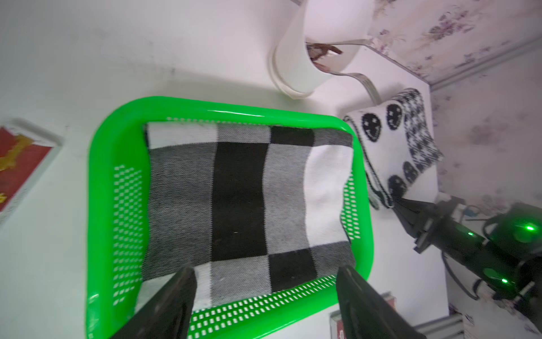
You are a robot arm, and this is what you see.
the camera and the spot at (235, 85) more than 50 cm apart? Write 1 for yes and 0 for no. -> 0
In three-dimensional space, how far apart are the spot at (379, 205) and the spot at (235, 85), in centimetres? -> 41.8
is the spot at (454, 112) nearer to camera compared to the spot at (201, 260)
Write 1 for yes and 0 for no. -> 0
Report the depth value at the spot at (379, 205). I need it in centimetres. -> 46.1
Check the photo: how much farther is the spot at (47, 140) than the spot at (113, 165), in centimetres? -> 4.0
